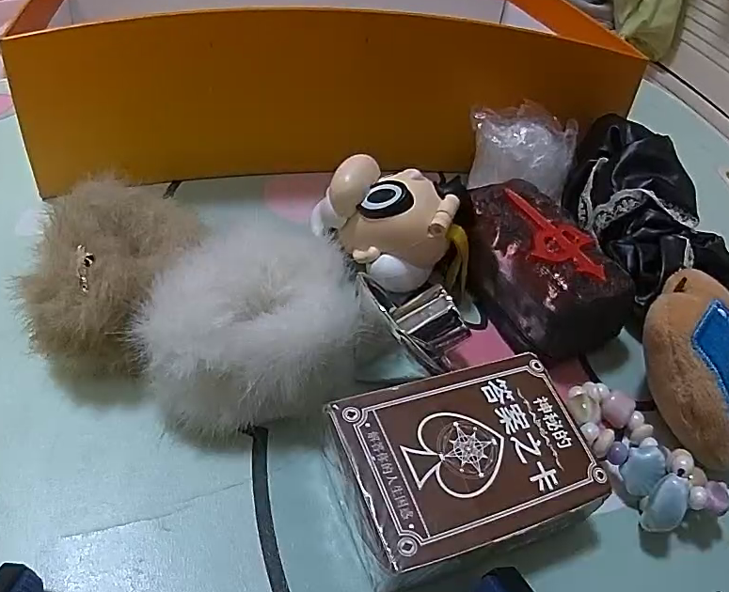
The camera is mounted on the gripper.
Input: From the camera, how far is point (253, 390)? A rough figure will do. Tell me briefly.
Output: In this image, the depth of point (253, 390) is roughly 121 mm.
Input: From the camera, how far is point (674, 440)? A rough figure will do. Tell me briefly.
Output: In this image, the depth of point (674, 440) is roughly 150 mm.
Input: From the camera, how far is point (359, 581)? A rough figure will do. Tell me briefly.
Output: In this image, the depth of point (359, 581) is roughly 110 mm.
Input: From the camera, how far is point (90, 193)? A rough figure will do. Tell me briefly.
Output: In this image, the depth of point (90, 193) is roughly 144 mm.
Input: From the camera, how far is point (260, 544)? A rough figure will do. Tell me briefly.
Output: In this image, the depth of point (260, 544) is roughly 112 mm.
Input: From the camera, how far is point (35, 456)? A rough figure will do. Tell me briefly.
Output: In this image, the depth of point (35, 456) is roughly 117 mm.
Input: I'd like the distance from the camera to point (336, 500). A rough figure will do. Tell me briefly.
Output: In camera coordinates, point (336, 500) has a depth of 123 mm.
